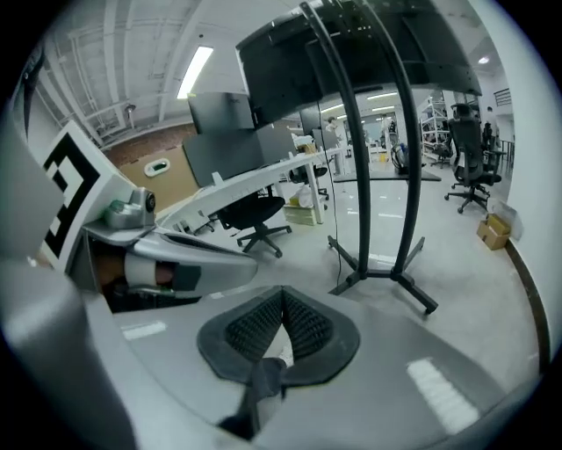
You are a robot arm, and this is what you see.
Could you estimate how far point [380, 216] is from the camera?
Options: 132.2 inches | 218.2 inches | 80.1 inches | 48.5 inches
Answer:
48.5 inches
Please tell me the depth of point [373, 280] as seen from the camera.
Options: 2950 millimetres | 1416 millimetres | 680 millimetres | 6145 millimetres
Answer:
680 millimetres
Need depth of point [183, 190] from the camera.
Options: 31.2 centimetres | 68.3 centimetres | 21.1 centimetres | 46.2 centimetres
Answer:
46.2 centimetres
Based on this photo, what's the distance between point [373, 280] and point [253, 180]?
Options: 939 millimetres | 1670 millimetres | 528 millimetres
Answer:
939 millimetres
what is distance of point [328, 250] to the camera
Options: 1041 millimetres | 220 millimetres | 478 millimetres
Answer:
1041 millimetres
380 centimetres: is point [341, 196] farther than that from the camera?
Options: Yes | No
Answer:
No
